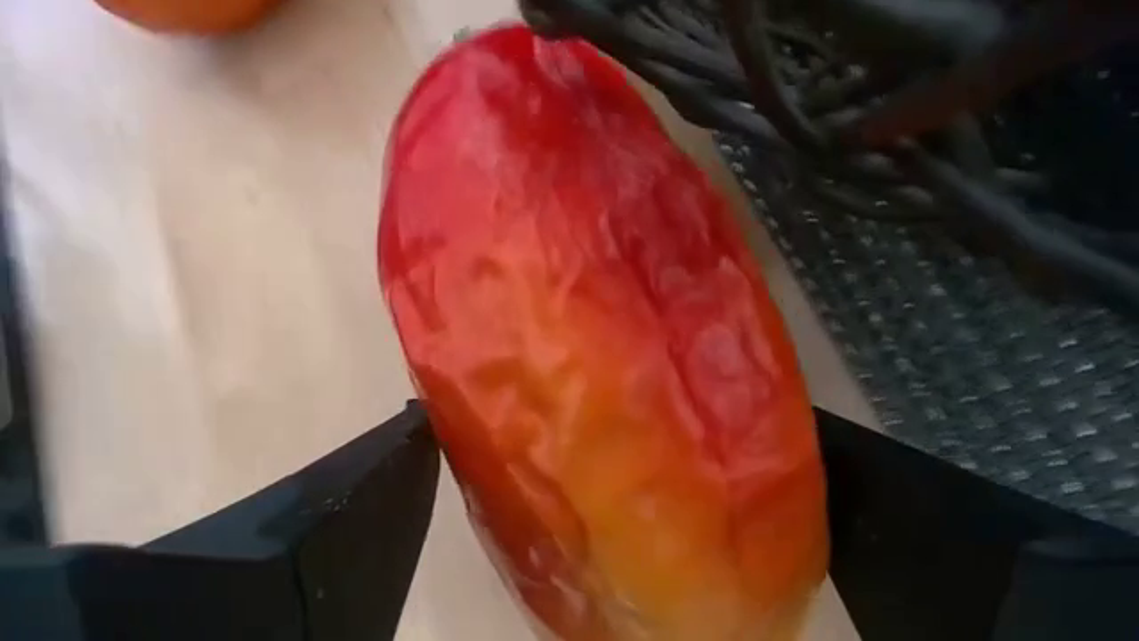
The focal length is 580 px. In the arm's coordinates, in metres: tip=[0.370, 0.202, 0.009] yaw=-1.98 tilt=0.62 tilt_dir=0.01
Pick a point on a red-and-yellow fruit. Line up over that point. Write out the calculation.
Red-and-yellow fruit: pixel (598, 337)
Spot straight below the gripper: (619, 424)
Error right in the image ≈ 0.005 m, after correcting for the viewing angle (in raw pixels, the point is left of the landing spot)
Error up in the image ≈ 0.010 m
Image right, in the arm's axes = (cos(yaw), sin(yaw)) = (cos(-1.98), sin(-1.98)) = (-0.398, -0.917)
Image up, in the arm's axes = (-sin(yaw), cos(yaw)) = (0.917, -0.398)
Move = error right × image right + error up × image up = 0.005 × (-0.398, -0.917) + 0.010 × (0.917, -0.398) = (0.007, -0.009) m
New position = tip + move = (0.370, 0.202) + (0.007, -0.009) = (0.377, 0.193) m
Length of the move = √(0.007² + (-0.009)²) = 0.011 m
Lined up to begin with (within 0.02 m)? 0.011 < 0.02, so yes
